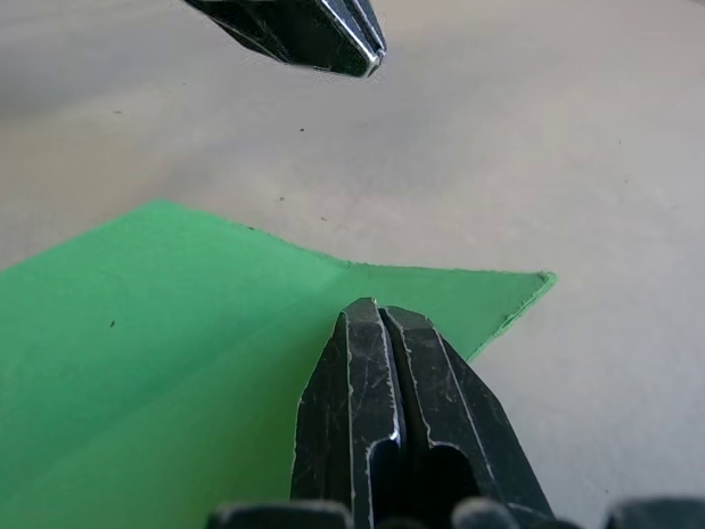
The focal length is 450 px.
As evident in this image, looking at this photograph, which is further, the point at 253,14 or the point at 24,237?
the point at 24,237

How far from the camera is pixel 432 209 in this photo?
0.426ft

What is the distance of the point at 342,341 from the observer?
0.07 metres

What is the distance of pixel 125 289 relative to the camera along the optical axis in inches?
4.46

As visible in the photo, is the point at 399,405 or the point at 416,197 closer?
the point at 399,405

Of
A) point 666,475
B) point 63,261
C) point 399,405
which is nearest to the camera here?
point 399,405

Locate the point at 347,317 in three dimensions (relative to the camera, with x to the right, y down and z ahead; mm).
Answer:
(-1, 10, 82)

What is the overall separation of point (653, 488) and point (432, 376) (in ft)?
0.17

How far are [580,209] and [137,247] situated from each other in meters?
0.12

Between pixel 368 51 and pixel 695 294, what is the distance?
97 mm

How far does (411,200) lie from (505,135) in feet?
0.14

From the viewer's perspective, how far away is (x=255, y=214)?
134 mm

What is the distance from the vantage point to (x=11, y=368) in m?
0.10

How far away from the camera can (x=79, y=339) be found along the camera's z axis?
0.342 feet

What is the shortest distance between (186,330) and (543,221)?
9.8cm

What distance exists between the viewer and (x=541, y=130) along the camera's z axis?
0.15 m

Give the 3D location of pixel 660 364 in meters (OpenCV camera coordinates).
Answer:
(0.068, 0.022, 0.098)

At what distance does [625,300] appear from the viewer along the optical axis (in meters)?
0.11

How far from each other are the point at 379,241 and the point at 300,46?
0.05 m

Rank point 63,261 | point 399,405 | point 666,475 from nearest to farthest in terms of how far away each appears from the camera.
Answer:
point 399,405 → point 666,475 → point 63,261

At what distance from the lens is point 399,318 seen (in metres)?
0.08

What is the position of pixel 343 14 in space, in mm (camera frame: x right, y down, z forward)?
(-2, -52, 91)

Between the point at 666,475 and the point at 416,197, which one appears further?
the point at 416,197
